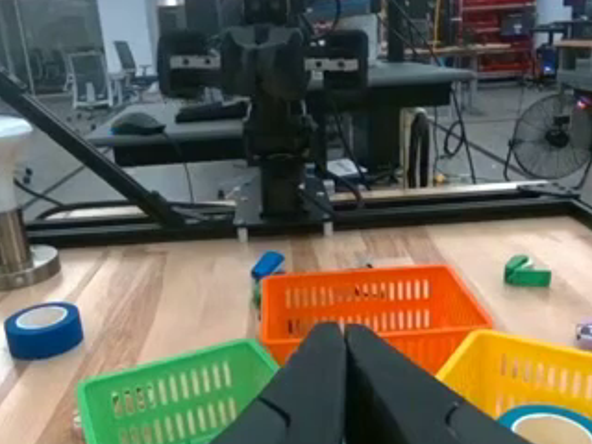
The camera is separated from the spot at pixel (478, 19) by 4162 millimetres.
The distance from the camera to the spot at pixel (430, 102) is 1161 millimetres.
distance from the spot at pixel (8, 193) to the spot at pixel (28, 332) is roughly 218 millimetres
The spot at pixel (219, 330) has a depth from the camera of 522 millimetres.
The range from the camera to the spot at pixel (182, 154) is 1121 millimetres.
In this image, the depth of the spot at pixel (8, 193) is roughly 644 millimetres.
